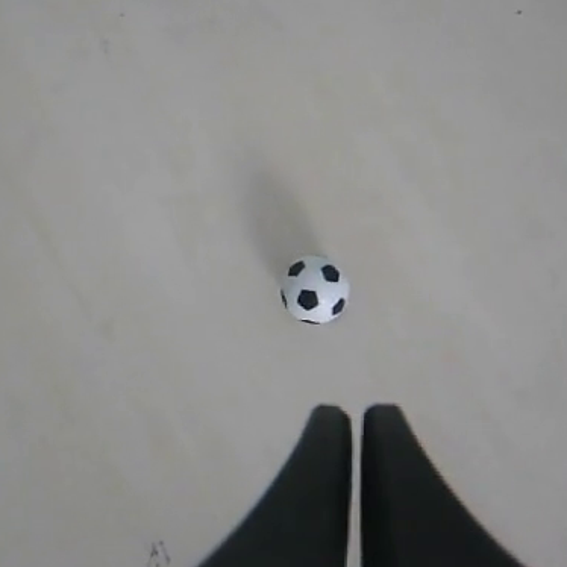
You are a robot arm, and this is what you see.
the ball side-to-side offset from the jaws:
2 centimetres to the left
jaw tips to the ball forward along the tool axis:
24 centimetres
